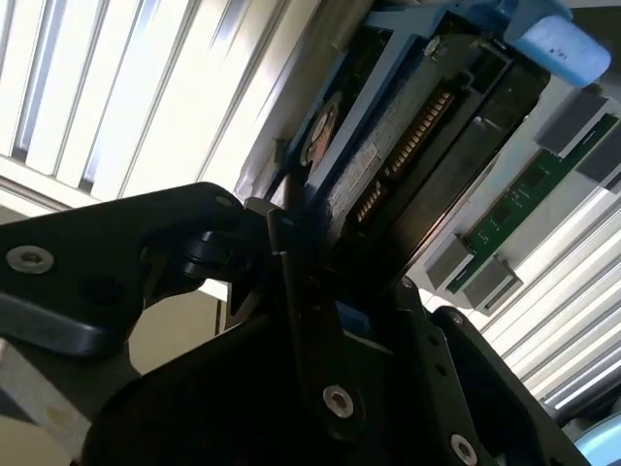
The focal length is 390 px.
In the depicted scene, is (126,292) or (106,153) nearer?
(126,292)

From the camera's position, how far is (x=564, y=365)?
34.4 centimetres

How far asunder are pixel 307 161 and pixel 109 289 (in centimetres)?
12.0

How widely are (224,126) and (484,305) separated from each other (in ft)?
0.684

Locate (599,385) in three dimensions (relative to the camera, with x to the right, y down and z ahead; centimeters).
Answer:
(27.3, 14.6, 35.8)

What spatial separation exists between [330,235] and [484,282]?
19.1 centimetres

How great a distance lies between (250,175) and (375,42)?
0.109 meters

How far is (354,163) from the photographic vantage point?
124mm

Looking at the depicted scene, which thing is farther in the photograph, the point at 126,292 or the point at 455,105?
the point at 455,105

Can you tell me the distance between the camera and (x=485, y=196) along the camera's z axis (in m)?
0.245

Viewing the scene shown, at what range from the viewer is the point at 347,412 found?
0.065 metres

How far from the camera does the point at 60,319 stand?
6.1cm

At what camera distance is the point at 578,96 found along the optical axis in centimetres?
21.0

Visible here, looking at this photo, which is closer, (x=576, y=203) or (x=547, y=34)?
(x=547, y=34)

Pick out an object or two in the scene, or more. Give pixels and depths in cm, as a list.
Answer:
- disk [417,146]: 9.9 cm

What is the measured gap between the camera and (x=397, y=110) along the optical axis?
0.363 feet

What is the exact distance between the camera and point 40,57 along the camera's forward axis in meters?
0.210

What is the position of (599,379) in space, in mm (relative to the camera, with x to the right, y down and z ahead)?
(270, 137, 353)
